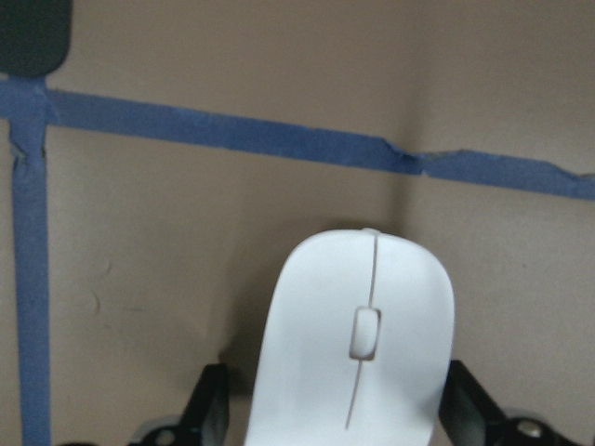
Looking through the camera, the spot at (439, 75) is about 12.5 cm away.
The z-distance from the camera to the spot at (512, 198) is 13.7 cm.
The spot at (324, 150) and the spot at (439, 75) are 3.9 cm apart.
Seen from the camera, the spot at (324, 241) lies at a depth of 11.9 cm.
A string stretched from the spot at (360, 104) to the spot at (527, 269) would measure 7.9 cm.
